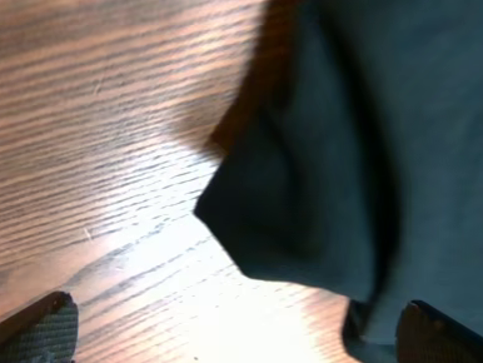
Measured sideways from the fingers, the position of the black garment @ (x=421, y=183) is 2.8 in to the right.
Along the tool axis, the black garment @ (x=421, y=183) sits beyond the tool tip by 2.8 in.
